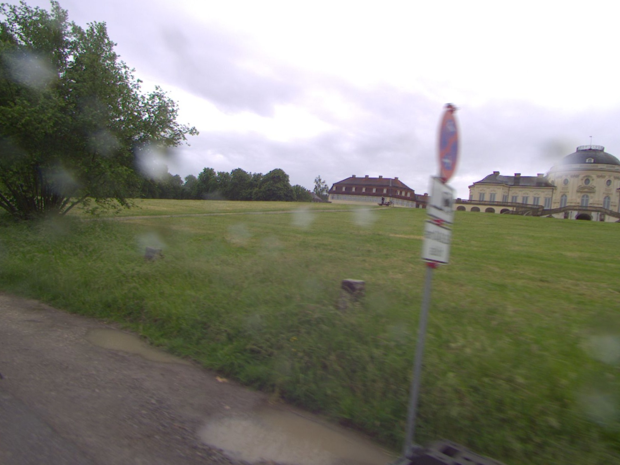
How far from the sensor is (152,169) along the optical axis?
1472cm

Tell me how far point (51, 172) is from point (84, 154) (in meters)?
2.72

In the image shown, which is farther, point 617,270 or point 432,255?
point 617,270

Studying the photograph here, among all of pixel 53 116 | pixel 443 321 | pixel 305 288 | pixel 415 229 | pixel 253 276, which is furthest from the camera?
pixel 415 229

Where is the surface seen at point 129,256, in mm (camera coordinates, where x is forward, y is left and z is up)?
(8252, 3805, -492)

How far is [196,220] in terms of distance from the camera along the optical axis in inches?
754

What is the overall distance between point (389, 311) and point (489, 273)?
491 cm

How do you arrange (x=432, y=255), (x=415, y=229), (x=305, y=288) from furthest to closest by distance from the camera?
(x=415, y=229) → (x=305, y=288) → (x=432, y=255)

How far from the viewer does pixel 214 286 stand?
21.8 ft

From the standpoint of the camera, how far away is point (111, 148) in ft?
41.3

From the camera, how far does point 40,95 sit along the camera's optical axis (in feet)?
33.3

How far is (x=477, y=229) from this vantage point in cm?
2302

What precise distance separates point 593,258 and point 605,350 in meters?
10.2

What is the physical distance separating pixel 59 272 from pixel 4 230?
207 inches

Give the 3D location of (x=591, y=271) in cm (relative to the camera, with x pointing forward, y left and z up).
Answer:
(963, -734, -97)

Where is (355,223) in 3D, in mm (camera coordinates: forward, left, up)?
(22885, -2731, 526)

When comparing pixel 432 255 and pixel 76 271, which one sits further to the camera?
pixel 76 271

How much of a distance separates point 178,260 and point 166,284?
2.65 feet

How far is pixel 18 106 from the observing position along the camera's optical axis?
9.66 m

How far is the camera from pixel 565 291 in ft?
24.8

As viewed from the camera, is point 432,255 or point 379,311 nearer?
point 432,255

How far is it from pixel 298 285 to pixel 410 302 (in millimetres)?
1886

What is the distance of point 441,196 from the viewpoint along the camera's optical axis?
3244 millimetres
